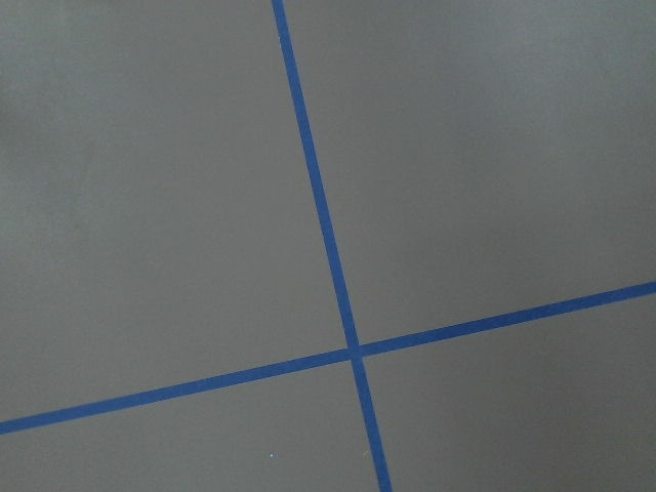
please estimate depth for the point at x=315, y=303 Answer: Roughly 412mm.
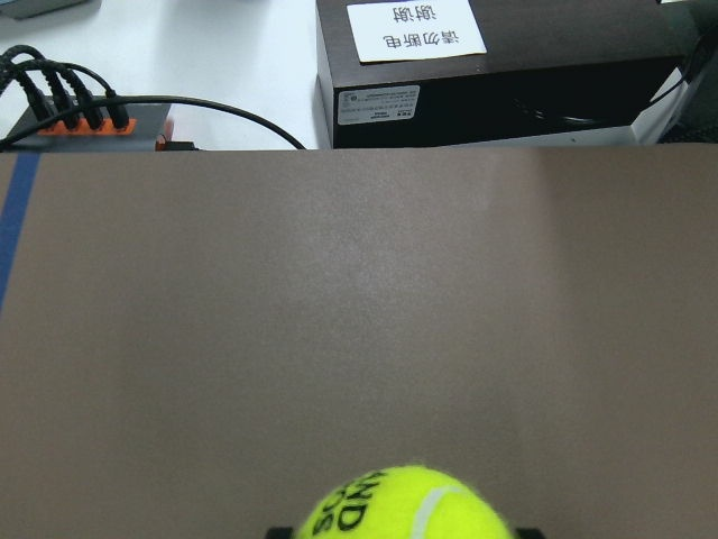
please estimate depth for the point at x=700, y=97 Answer: Roughly 355mm.
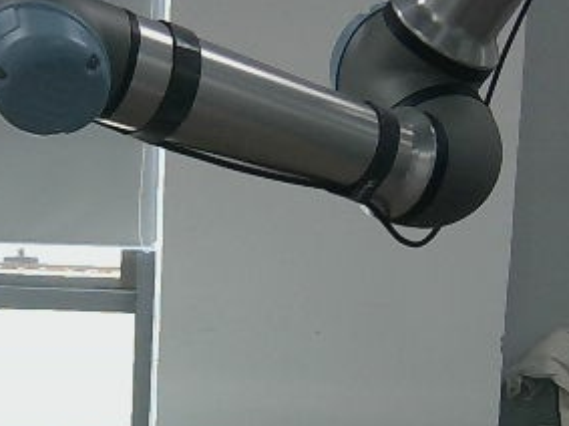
please estimate depth for the point at x=356, y=85 Answer: Roughly 879mm.
